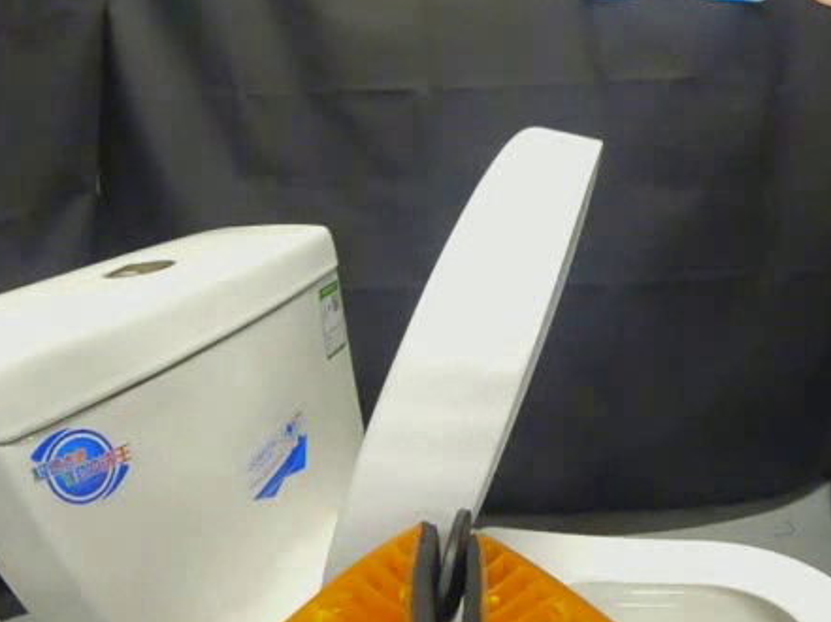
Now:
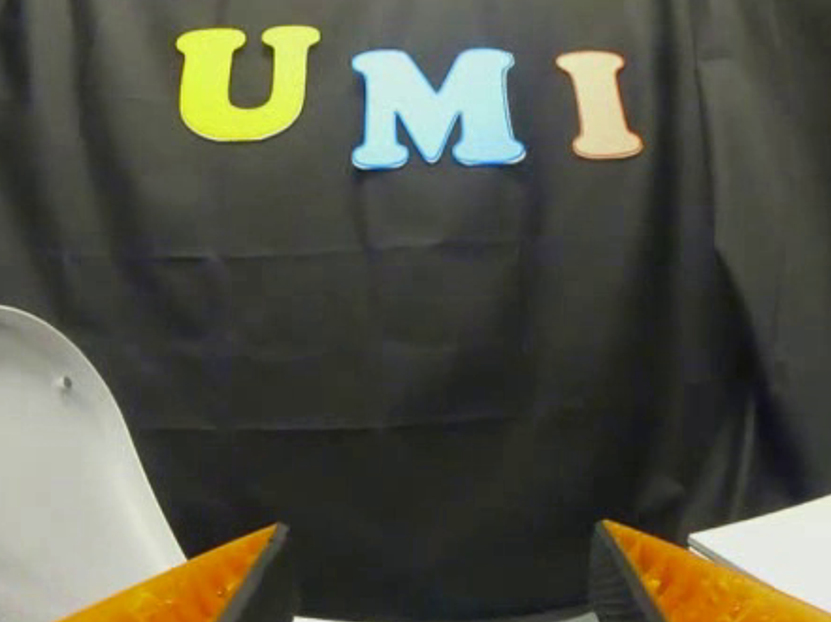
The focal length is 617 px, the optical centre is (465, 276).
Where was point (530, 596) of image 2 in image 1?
[738, 484]
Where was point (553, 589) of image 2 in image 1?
[760, 475]
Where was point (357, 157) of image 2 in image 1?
out of view
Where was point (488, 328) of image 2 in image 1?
[733, 180]
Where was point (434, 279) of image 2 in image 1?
[677, 122]
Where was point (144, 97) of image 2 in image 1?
out of view
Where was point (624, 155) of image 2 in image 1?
out of view
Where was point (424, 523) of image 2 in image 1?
[648, 393]
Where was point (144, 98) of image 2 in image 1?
out of view
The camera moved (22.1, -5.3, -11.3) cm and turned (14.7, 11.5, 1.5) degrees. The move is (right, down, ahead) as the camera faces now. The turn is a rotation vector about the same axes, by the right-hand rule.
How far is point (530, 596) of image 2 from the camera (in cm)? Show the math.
In image 1: (738, 484)
Lens distortion: too large to triangulate
Depth: about 121.5 cm
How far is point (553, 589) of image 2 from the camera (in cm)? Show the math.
In image 1: (760, 475)
Lens distortion: too large to triangulate
Depth: about 122.9 cm
